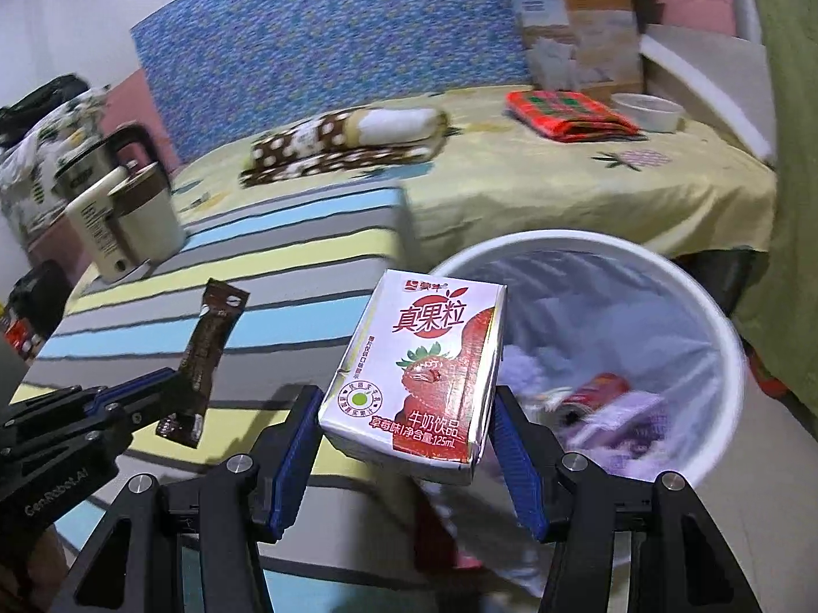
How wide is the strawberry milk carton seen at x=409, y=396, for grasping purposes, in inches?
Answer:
1.9 inches
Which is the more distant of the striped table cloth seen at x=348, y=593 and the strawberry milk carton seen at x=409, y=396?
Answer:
the striped table cloth
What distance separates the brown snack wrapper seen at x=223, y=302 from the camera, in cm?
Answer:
17.5 centimetres
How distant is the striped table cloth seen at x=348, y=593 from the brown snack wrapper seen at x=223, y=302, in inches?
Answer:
6.5 inches
